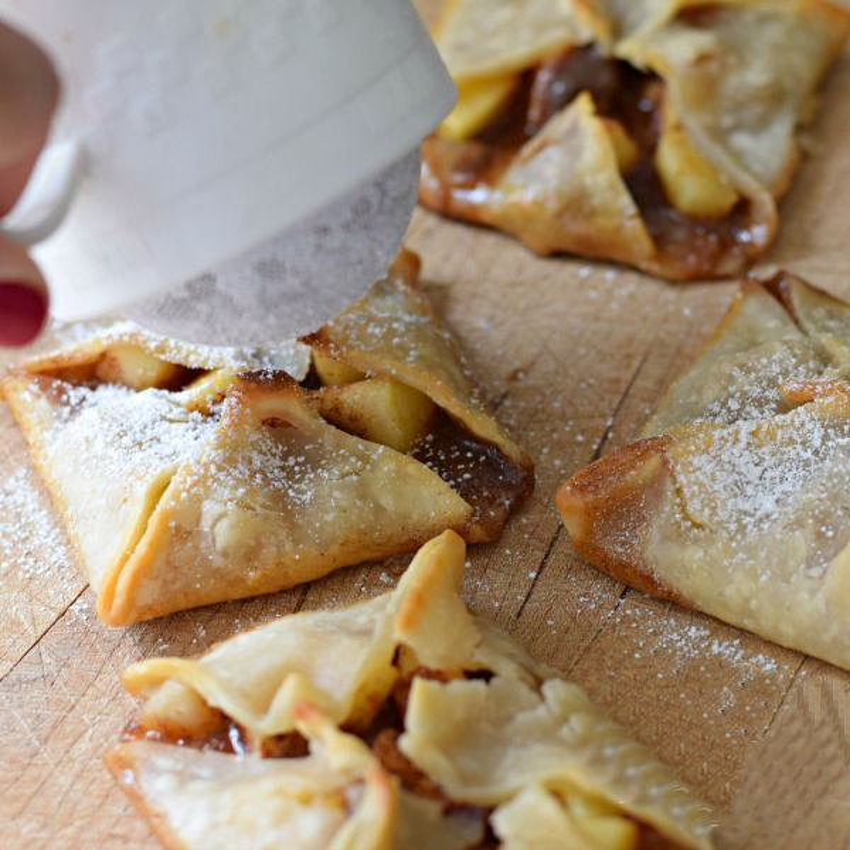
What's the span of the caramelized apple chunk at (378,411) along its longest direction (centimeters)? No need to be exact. Best guess, 2 cm.
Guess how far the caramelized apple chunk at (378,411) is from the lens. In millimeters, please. Depth: 355 mm.
